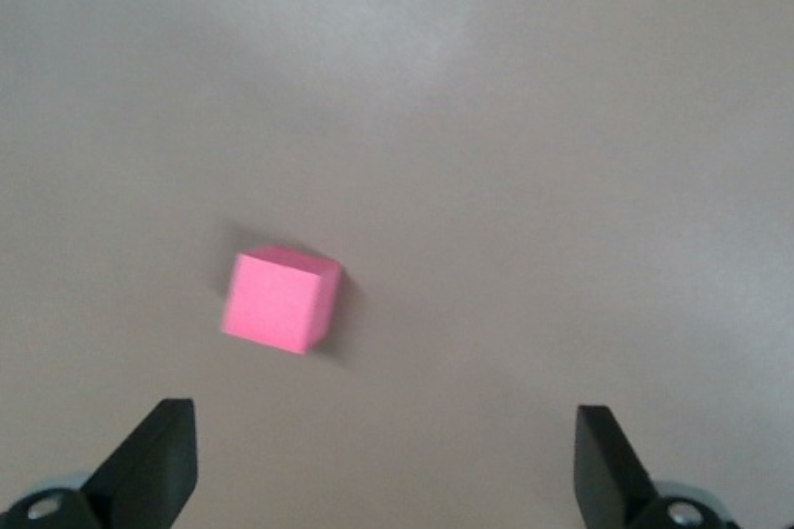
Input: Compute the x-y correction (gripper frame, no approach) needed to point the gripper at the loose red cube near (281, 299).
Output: 0.094 metres left and 0.038 metres down
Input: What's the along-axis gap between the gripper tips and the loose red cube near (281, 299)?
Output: 0.291 metres
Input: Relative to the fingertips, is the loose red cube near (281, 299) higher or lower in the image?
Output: higher
